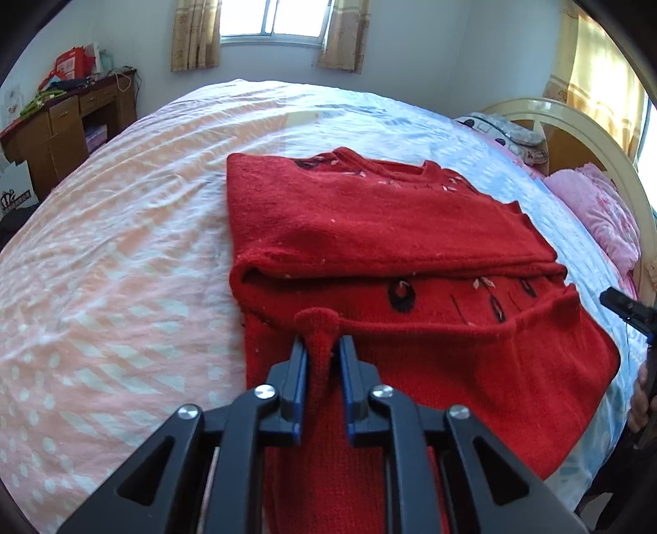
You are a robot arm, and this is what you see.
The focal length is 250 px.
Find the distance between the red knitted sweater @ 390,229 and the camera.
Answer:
167mm
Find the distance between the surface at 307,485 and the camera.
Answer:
73mm
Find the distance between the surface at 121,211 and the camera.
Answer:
153mm
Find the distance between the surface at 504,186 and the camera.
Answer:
406mm
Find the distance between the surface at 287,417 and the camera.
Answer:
69mm
